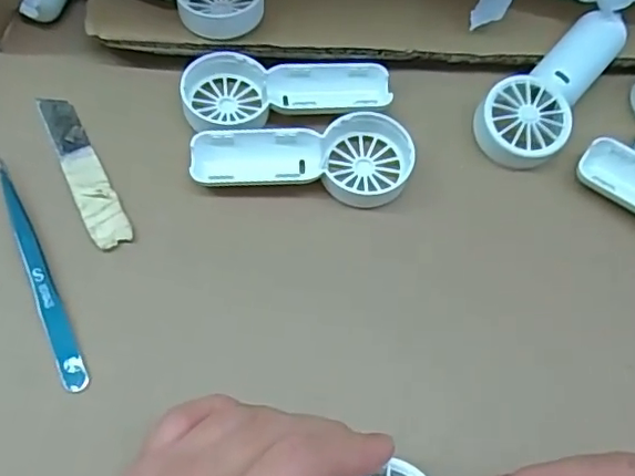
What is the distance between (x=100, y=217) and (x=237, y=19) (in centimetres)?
13.3

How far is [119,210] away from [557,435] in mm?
238

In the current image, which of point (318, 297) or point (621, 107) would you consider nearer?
point (318, 297)

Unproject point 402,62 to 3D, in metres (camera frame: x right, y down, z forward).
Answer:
(0.049, -0.100, 0.358)

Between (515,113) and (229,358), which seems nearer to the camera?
(229,358)

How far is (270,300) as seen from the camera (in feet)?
0.991

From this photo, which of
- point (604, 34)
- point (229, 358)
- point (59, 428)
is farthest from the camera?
point (604, 34)

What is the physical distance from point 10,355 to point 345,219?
16.9 centimetres

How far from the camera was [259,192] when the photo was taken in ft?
1.059

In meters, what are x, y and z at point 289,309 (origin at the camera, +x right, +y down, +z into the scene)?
(-0.014, 0.035, 0.301)

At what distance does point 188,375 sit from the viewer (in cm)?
28.1

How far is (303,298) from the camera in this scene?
0.995 ft

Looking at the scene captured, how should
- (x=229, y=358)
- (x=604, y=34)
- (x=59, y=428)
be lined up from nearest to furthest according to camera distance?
1. (x=59, y=428)
2. (x=229, y=358)
3. (x=604, y=34)

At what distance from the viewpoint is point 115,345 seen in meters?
0.278

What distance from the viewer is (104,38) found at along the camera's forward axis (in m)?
0.331

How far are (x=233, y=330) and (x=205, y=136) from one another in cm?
10.0

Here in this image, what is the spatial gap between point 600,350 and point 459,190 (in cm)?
10.7

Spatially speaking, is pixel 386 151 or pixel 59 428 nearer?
pixel 59 428

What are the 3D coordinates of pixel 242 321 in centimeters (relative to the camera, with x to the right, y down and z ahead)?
(-3.6, 4.0, 29.6)

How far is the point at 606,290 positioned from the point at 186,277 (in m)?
0.213

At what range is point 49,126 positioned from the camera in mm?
325

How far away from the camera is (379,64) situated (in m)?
0.348

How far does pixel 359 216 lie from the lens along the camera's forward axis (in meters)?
0.317
